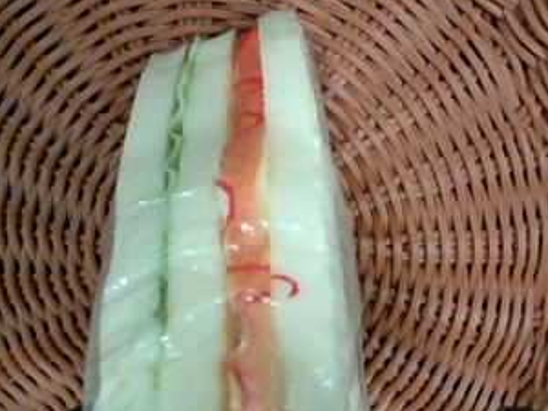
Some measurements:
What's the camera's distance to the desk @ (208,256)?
The camera can't see the desk from here.
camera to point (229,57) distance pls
191 millimetres
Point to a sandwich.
(232,351)
